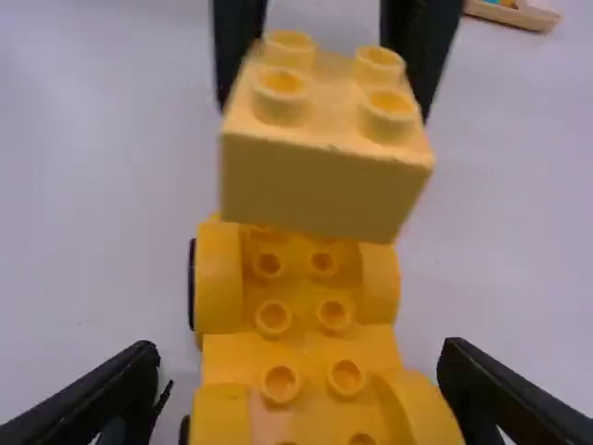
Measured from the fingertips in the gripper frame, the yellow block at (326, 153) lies 0 cm to the right, 6 cm up and 2 cm back.
